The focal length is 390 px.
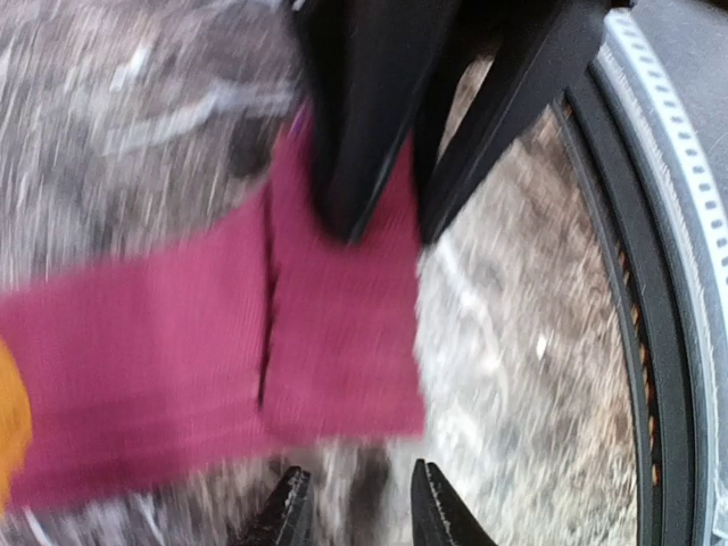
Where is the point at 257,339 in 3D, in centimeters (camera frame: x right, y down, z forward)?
(-2.7, 1.8, 10.4)

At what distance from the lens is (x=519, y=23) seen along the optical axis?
0.212 ft

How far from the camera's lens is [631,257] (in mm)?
139

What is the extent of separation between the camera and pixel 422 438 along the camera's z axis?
11.1 cm

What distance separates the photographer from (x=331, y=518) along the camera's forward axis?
0.333ft

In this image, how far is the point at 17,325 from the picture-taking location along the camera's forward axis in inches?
3.61

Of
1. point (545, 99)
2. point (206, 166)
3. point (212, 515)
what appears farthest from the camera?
point (206, 166)

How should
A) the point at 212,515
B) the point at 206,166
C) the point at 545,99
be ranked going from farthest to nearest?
the point at 206,166
the point at 212,515
the point at 545,99

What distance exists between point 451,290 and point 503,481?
6.8 cm

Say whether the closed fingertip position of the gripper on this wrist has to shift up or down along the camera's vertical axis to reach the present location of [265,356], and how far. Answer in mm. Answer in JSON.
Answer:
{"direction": "up", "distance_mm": 32}

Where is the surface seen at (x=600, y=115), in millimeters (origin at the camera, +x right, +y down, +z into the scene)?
(119, -77, 153)

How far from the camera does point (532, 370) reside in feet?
0.397

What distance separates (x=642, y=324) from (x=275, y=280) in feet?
0.489

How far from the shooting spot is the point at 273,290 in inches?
4.11

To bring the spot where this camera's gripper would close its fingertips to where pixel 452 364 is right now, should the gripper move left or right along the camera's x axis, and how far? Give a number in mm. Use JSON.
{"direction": "right", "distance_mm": 28}

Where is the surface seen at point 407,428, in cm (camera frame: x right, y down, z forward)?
(1.5, 4.3, 10.3)

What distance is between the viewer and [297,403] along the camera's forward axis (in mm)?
101

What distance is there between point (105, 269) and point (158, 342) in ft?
0.096

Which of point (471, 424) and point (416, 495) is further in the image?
point (471, 424)

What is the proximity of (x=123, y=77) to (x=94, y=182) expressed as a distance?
4.6 cm

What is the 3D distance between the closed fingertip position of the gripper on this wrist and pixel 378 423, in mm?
17

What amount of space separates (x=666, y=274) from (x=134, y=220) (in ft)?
0.711

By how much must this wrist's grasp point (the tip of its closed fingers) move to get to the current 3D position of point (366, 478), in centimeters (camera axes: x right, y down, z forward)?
(0.1, 0.7, 1.3)

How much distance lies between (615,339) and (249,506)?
144 mm

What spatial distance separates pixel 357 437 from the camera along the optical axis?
0.334 feet

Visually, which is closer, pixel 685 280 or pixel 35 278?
pixel 35 278
